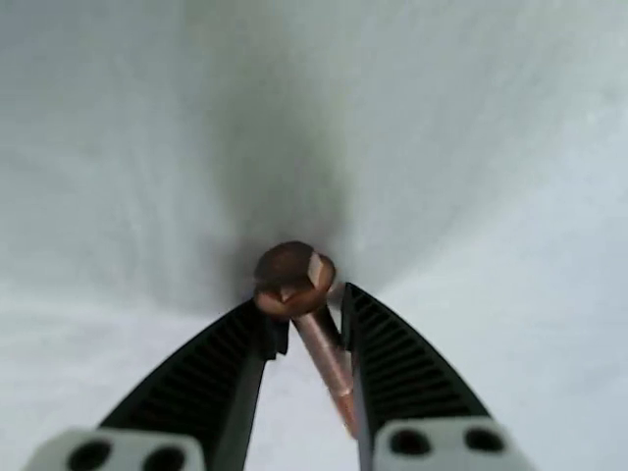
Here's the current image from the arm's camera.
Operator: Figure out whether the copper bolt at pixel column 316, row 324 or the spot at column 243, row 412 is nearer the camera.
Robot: spot at column 243, row 412
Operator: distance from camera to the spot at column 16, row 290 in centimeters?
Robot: 11.9
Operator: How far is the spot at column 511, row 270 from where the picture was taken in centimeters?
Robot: 14.8
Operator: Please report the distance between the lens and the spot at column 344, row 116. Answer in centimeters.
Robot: 11.6
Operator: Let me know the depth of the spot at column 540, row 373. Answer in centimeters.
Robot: 17.1
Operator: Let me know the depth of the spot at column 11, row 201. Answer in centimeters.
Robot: 10.9
